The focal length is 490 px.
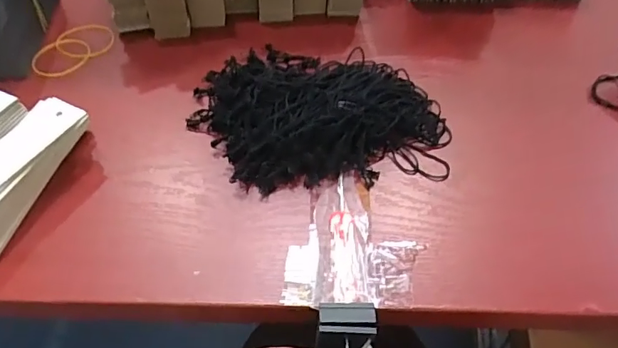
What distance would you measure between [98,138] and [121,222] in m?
0.081

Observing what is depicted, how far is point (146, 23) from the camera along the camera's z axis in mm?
454

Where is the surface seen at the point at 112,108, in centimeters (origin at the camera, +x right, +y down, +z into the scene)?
(-15.9, -5.3, 39.3)

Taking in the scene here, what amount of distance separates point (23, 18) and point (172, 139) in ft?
0.607

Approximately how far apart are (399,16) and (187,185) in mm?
286

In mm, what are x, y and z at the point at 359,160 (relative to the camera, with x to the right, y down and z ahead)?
(36, -9, 349)

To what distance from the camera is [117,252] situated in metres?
0.315

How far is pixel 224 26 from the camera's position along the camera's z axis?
0.473 meters

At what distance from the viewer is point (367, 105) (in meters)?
0.359

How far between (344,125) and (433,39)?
18.4cm

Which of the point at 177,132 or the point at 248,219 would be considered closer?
the point at 248,219

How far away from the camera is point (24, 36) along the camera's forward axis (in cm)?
42.4

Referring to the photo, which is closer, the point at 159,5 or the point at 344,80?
the point at 344,80

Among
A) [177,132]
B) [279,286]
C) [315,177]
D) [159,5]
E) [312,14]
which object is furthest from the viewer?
[312,14]

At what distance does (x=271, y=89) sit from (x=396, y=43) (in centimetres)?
16.1

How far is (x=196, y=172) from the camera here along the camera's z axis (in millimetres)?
357

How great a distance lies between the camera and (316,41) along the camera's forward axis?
461 mm

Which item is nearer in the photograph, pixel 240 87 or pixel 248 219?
pixel 248 219

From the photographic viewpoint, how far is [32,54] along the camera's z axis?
1.425 feet

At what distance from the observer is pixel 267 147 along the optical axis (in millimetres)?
338

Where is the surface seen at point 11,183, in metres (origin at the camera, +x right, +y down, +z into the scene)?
(-0.186, 0.006, 0.304)

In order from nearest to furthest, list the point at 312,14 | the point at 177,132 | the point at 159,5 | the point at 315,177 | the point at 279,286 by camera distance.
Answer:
the point at 279,286 < the point at 315,177 < the point at 177,132 < the point at 159,5 < the point at 312,14

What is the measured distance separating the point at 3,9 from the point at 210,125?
190 millimetres
